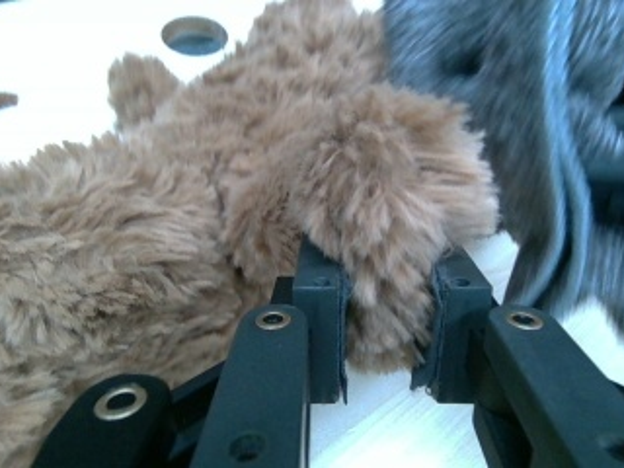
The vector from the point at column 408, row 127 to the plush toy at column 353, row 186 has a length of 1.9 cm.
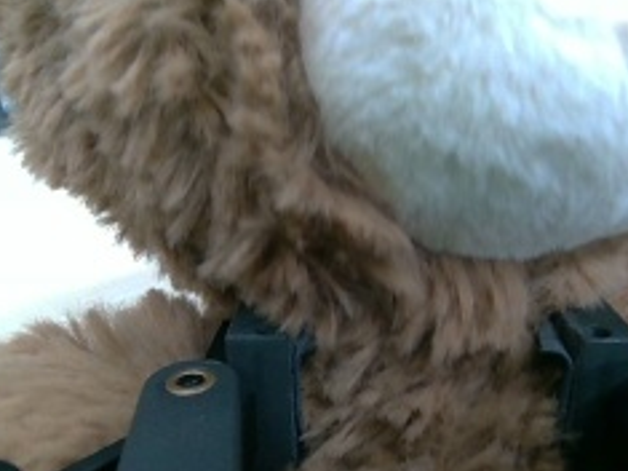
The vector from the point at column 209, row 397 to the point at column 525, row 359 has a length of 4.4 cm.
